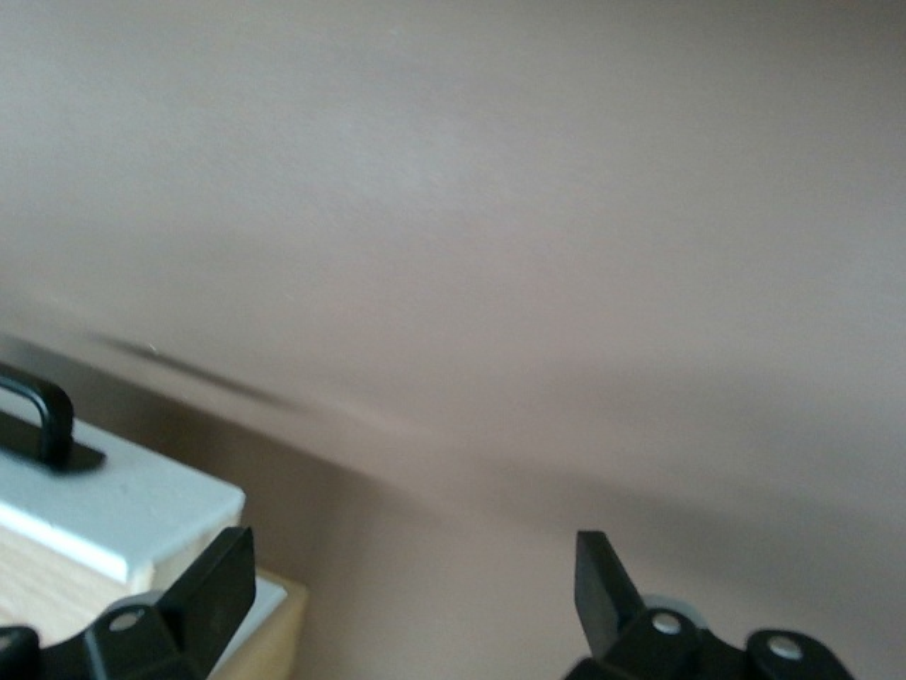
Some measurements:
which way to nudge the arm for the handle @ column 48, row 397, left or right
left
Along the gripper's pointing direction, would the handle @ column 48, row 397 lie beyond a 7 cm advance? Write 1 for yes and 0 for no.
1
